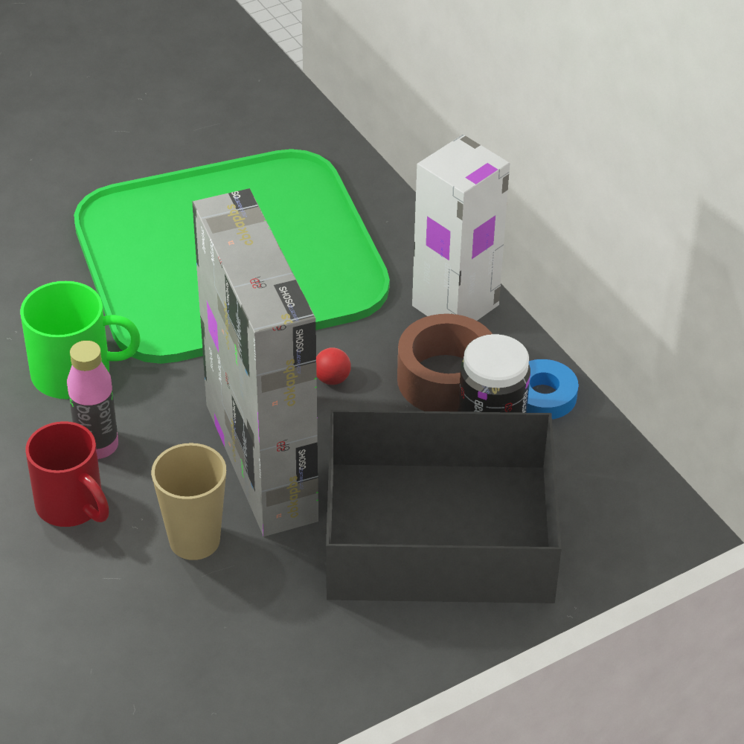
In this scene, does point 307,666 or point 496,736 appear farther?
point 307,666

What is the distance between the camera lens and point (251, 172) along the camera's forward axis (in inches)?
93.49

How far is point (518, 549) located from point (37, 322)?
599mm

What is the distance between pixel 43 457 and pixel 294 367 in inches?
12.64

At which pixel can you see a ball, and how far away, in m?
(332, 366), 2.103 m

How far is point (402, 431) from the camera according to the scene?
201.0cm

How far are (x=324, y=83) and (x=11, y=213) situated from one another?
0.843 meters

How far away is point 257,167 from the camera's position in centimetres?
238.2

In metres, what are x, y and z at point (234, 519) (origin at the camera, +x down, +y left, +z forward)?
(0.149, 0.138, 1.997)

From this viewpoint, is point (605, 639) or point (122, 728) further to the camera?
point (122, 728)

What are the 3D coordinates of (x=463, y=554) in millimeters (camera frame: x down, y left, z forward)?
(173, -86, 1876)

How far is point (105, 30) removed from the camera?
8.459 ft

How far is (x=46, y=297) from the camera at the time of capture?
2112 mm

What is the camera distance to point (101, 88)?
249.2 centimetres

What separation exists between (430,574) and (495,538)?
110mm

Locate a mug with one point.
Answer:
(65, 475)

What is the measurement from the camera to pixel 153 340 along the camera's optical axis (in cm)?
217.2

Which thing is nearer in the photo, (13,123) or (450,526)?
(450,526)

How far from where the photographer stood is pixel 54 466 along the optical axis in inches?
79.38
